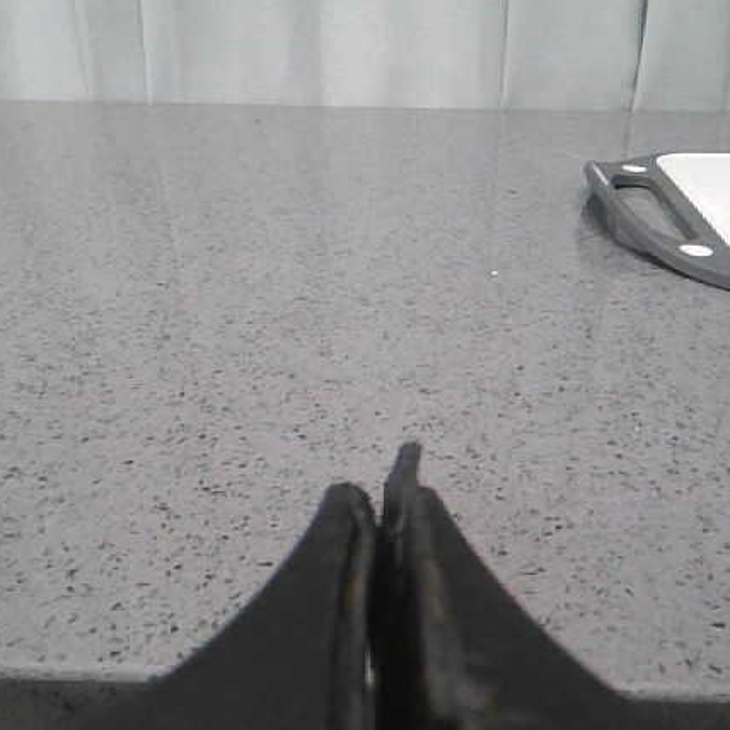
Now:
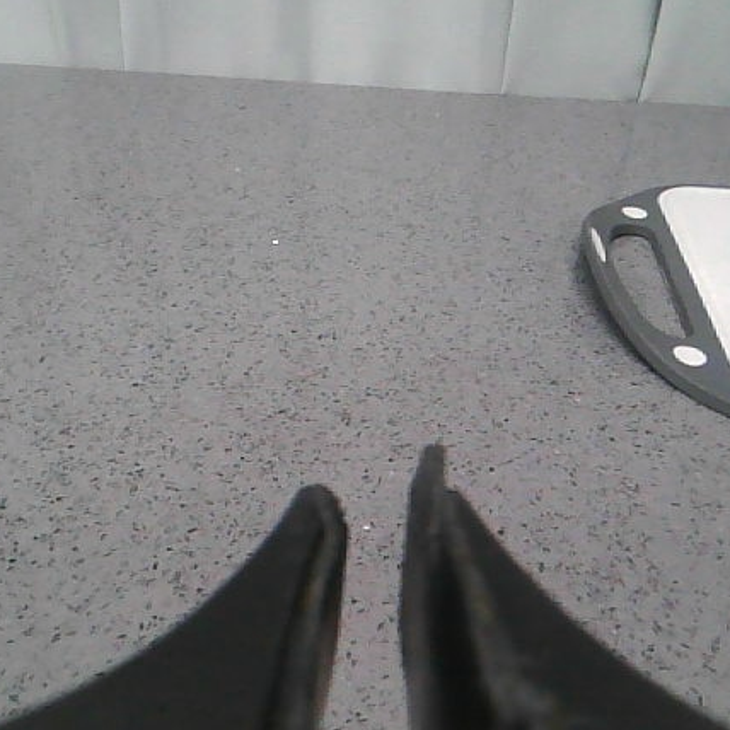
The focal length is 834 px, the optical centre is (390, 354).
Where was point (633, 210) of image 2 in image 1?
[633, 167]
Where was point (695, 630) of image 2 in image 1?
[718, 424]
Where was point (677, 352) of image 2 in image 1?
[684, 248]
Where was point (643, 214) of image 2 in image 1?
[643, 169]
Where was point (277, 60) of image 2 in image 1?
[289, 88]
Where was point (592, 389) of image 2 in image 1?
[602, 278]
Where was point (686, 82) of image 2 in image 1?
[675, 91]
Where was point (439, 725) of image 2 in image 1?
on the gripper
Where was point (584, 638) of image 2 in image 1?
on the gripper
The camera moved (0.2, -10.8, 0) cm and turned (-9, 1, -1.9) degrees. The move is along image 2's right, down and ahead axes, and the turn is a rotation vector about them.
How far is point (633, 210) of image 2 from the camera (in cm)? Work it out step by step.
Same point in image 1: (633, 167)
Lens distortion: small
Corrected for the turn = (633, 167) rotated by (9, -1, 1.9) degrees = (637, 33)
Disparity in y = 33 - 210 = -177 px
Pixels from centre = 33 - 354 = -321 px
Depth = (focal length × move down - pixels from centre × move ahead) / disparity = (834 × (-10.8) - (-321) × 0) / (-177) = (-9007.2 - 0) / (-177) = -9007.2 / (-177) = 50.9 cm
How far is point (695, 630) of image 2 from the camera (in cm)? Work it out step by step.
Same point in image 1: (718, 424)
Lens distortion: small
Corrected for the turn = (718, 424) rotated by (9, -1, 1.9) degrees = (700, 303)
Disparity in y = 303 - 630 = -327 px
Pixels from centre = 303 - 354 = -51 px
Depth = (focal length × move down - pixels from centre × move ahead) / disparity = (834 × (-10.8) - (-51) × 0) / (-327) = (-9007.2 - 0) / (-327) = -9007.2 / (-327) = 27.5 cm
